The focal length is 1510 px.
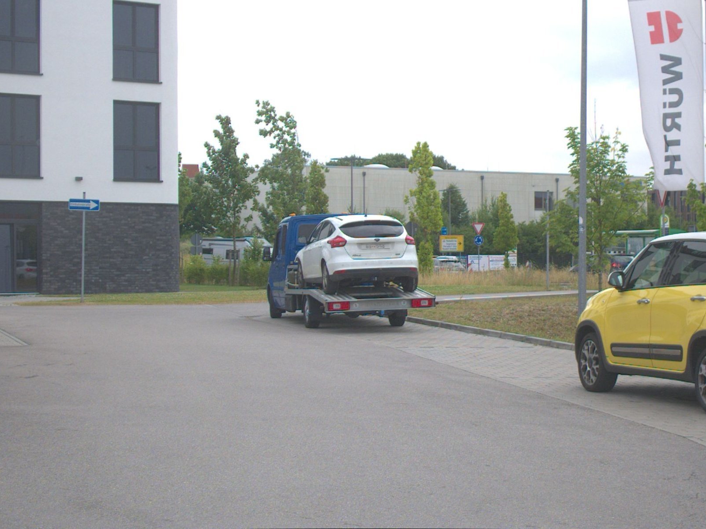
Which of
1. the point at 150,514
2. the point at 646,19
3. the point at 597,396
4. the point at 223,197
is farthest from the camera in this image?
the point at 223,197

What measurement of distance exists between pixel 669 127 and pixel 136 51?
23138 millimetres

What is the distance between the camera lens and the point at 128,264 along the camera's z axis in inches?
1897

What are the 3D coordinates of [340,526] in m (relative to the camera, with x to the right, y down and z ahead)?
(-0.06, 1.37, 7.94)

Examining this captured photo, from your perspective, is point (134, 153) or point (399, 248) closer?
point (399, 248)

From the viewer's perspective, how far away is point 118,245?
48025 mm

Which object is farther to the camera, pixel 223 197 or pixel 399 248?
pixel 223 197

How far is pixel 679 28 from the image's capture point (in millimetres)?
30021

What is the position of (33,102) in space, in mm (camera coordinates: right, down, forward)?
(-9900, -4974, 46930)

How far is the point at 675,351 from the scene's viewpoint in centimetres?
1412

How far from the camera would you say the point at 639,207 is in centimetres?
3226

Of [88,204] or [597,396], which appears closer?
[597,396]

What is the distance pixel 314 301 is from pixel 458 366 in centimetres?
1155

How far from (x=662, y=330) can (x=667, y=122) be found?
1661 cm

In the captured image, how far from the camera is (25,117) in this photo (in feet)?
153

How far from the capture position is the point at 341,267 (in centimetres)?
2785

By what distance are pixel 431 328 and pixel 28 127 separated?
2199 cm

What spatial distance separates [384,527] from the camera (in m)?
7.96

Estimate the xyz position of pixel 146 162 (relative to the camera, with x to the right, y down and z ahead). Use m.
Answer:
(-6.67, -3.26, 48.86)

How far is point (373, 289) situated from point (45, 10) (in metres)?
22.4

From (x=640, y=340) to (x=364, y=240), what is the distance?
13.0 metres

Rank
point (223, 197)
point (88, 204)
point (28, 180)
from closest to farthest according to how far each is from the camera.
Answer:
point (88, 204)
point (28, 180)
point (223, 197)

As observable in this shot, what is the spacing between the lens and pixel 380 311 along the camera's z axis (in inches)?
1087
